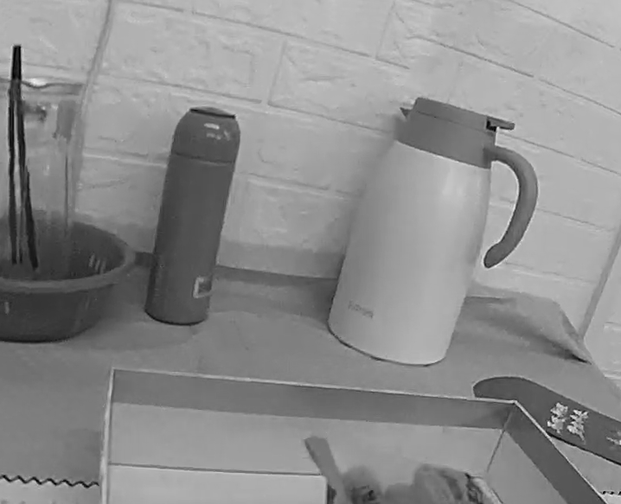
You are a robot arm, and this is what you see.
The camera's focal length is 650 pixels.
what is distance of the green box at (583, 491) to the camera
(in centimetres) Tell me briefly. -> That's 35.1 centimetres.
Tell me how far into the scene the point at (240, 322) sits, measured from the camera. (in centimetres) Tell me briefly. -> Roughly 65.4 centimetres from the viewpoint.
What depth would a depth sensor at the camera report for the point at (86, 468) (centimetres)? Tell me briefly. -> About 37.5 centimetres from the camera.
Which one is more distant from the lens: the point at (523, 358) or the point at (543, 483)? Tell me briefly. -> The point at (523, 358) is the farther one.
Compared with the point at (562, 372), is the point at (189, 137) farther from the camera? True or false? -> false
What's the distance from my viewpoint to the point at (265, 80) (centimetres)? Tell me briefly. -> The point at (265, 80) sits about 65.5 centimetres away.
